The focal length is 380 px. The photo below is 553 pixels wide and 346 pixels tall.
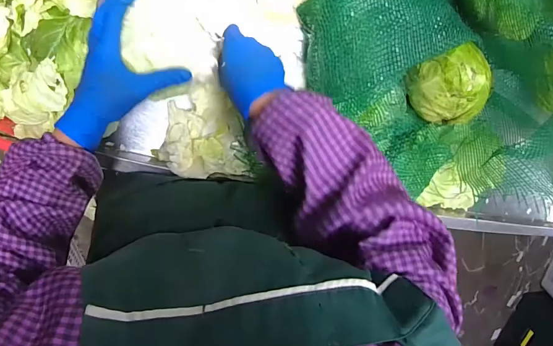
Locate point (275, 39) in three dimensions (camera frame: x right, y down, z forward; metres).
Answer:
(0.003, -0.179, 0.495)

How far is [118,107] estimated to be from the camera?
13.90 inches

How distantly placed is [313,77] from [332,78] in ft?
0.119

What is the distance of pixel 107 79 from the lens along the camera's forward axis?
0.350 metres

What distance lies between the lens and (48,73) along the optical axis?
0.567 meters

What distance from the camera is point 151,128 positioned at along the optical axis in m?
0.526

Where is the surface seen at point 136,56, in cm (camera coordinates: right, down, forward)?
(-14.5, -12.3, 36.6)

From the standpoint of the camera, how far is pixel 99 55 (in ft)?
1.150

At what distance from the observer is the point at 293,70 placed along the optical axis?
1.681 feet

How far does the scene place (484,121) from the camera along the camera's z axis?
0.565 m

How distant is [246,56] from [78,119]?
199 millimetres

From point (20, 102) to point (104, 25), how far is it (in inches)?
14.82

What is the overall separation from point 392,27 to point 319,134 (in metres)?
0.175

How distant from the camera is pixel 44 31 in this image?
1.918ft

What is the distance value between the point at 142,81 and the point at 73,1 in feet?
1.374

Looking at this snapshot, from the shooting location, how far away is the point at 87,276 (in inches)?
8.40

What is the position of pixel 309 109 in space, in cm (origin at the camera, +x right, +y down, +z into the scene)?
(3.3, -6.0, 36.8)
